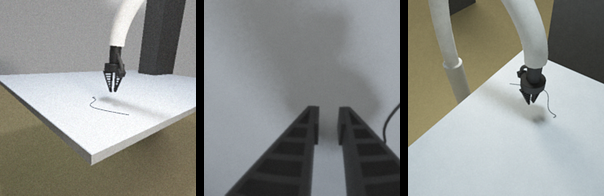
(1) Can you tell how far the point at (283, 11) is from the camera? Reply in plain English.
Solution: Close to 10.5 cm.
(2) distance camera the point at (393, 11)
Reply in plain English.
Solution: Its depth is about 9.0 cm.
(3) What distance is the point at (342, 21) from the camera at? Reply in plain English.
Solution: Estimated at 10.3 cm.
